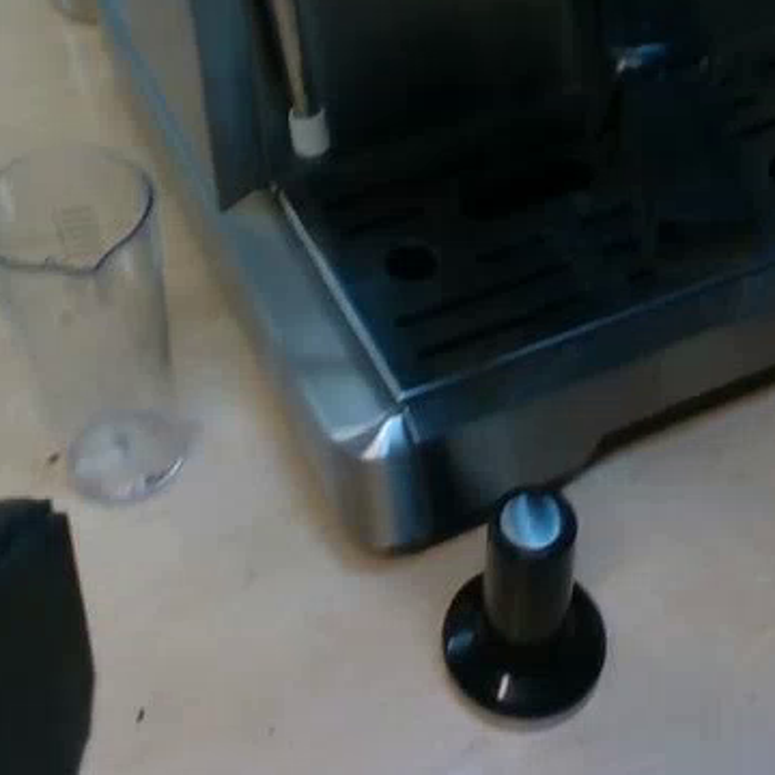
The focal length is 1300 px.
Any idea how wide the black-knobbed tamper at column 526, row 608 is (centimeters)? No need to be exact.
Approx. 4cm
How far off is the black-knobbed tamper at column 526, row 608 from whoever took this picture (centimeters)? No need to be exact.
Approx. 36cm
